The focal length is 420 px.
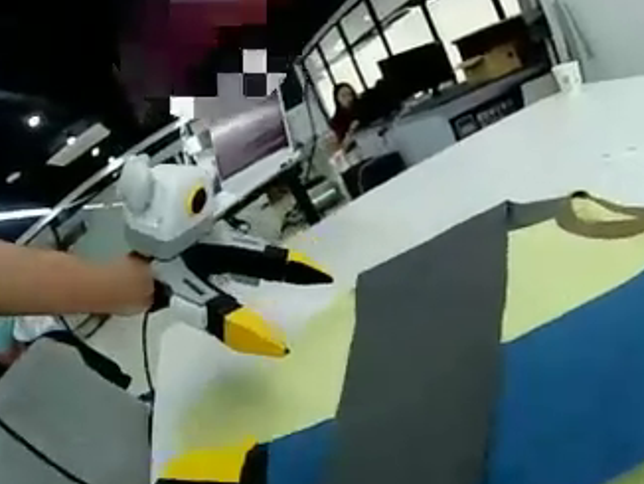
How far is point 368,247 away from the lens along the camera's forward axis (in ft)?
1.538

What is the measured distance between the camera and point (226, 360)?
1.288ft

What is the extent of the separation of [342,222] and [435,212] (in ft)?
0.428

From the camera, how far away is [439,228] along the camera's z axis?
1.474ft

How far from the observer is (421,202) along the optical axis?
20.33 inches

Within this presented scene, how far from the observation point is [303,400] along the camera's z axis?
12.14 inches

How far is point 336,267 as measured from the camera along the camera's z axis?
1.496 feet

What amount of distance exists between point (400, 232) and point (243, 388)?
0.244 m

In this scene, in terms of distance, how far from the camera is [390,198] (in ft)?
1.854

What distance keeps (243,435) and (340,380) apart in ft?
0.297

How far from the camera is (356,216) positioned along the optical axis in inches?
21.86

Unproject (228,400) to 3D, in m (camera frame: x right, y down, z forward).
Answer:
(-0.088, 0.133, 0.342)

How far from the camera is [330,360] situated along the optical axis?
1.095 feet

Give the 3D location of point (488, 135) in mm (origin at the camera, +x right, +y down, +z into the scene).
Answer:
(280, -189, 665)

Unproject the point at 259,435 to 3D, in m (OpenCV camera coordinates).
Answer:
(-0.055, 0.143, 0.294)
